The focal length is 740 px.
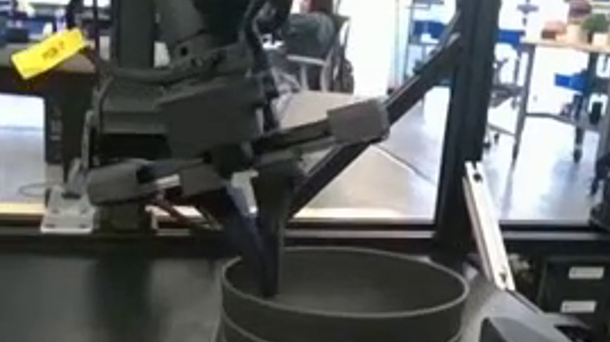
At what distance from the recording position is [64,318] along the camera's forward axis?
57.8cm

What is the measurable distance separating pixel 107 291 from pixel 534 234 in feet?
1.697

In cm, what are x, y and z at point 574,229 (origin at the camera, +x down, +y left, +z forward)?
(7.5, -33.7, 92.2)

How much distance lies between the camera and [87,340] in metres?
0.541

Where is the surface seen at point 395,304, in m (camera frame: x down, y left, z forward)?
(0.093, -0.062, 0.503)

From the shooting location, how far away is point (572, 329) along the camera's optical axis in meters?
0.645

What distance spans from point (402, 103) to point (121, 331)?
1.282 feet

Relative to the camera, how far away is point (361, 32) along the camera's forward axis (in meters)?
4.977

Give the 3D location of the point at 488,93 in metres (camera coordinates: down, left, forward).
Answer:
(-0.084, -0.203, 0.828)

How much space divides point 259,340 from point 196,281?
29.2 centimetres

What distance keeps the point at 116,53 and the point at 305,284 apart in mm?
319

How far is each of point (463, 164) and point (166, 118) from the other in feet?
1.697

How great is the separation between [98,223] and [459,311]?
1.562 ft

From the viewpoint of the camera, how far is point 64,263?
698 mm

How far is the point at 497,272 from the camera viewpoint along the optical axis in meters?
0.752

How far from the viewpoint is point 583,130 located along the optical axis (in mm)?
4838

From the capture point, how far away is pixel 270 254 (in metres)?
0.444

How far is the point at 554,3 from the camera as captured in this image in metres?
5.326
